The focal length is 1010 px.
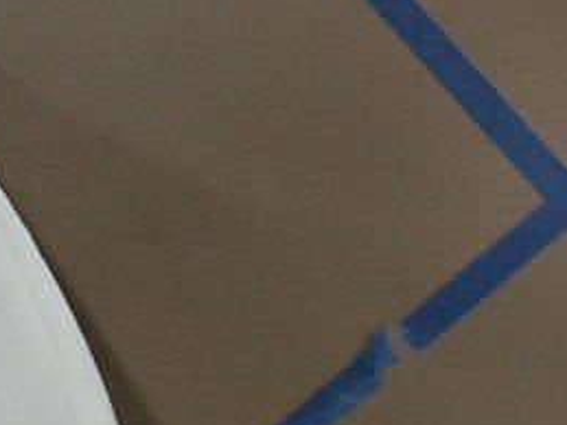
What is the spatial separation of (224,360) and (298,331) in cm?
2.2

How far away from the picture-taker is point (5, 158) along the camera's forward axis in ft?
0.937

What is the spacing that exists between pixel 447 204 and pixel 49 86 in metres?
0.116

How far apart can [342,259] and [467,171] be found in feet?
0.132

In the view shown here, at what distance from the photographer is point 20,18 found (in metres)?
0.292

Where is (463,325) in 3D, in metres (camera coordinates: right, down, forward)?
(0.048, 0.031, 0.278)

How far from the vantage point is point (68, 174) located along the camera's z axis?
0.286m

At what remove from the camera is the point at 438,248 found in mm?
281

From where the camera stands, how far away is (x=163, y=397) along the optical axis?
0.909ft

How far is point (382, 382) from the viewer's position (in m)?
0.277

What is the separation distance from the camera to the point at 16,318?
26.1cm

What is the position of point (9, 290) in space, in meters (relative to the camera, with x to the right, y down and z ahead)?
(-0.072, 0.020, 0.262)

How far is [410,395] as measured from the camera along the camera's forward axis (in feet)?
0.907

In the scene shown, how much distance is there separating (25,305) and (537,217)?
13.8 cm

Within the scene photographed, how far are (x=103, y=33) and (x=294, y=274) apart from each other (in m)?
0.087

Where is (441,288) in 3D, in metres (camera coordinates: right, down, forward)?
(0.042, 0.021, 0.280)

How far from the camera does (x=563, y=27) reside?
29.0 cm

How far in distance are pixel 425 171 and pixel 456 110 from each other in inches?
0.72
